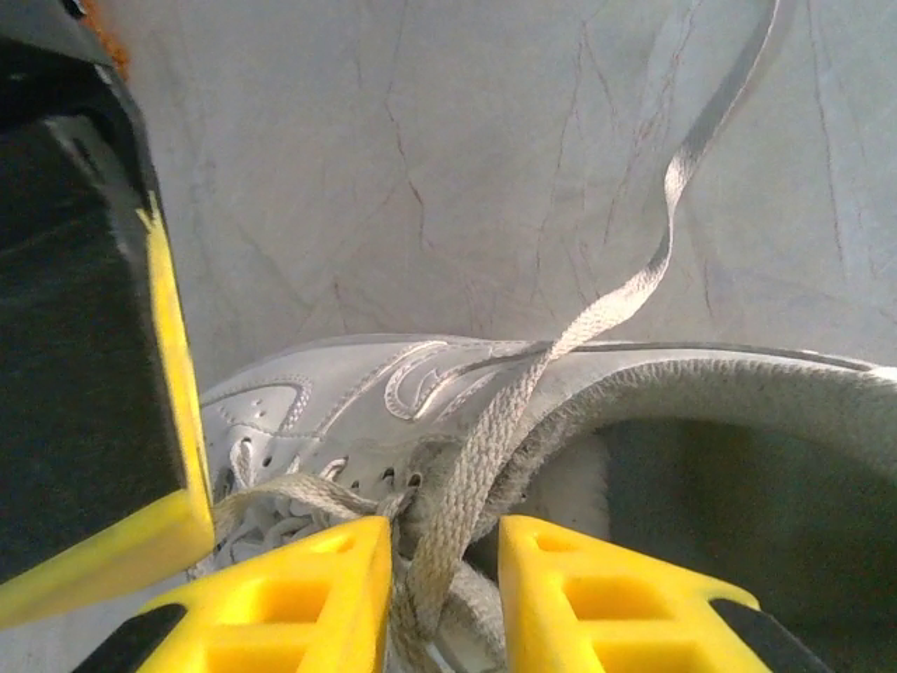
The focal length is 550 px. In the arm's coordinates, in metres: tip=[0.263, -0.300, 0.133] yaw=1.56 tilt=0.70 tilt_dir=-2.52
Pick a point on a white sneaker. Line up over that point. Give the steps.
White sneaker: at (440, 433)
Where the gripper would land: (451, 542)
Error right in the picture ≈ -0.011 m
Error up in the picture ≈ 0.017 m
Picture right, in the arm's axes = (cos(yaw), sin(yaw)) = (cos(1.56), sin(1.56)) = (0.011, 1.000)
Picture up, in the arm's axes = (-sin(yaw), cos(yaw)) = (-1.000, 0.011)
Move = error right × picture right + error up × picture up = -0.011 × (0.011, 1.000) + 0.017 × (-1.000, 0.011) = (-0.017, -0.011) m
New position = tip + move = (0.263, -0.300) + (-0.017, -0.011) = (0.246, -0.311) m
Length of the move = √((-0.017)² + (-0.011)²) = 0.02025 m
Lined up before moving (within 0.02 m)? 0.02025 ≥ 0.02, so no
